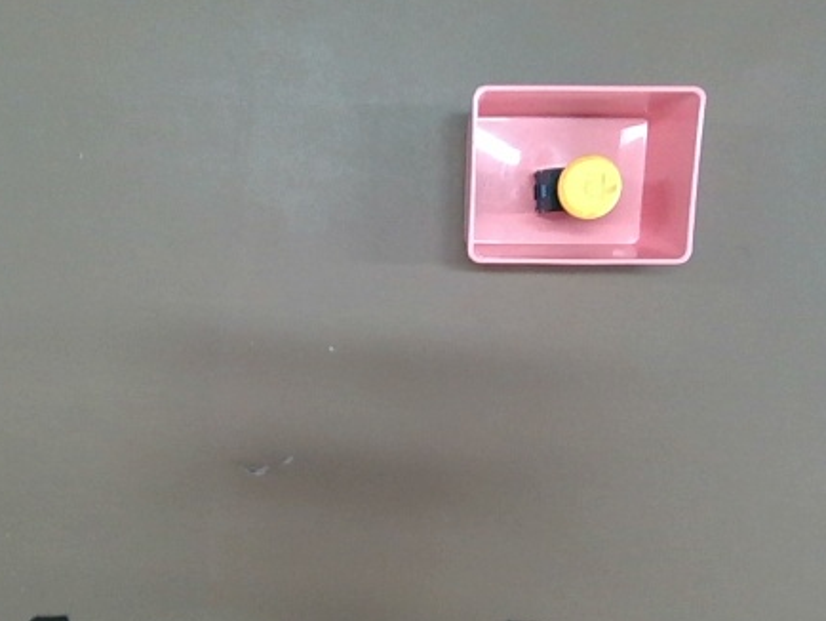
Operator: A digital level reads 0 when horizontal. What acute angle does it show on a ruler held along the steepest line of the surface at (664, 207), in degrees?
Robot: 83°
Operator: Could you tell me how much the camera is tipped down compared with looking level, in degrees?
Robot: 82°
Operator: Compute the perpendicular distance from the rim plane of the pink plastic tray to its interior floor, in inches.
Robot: 2.5 inches
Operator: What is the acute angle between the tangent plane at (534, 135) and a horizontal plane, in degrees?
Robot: 1°
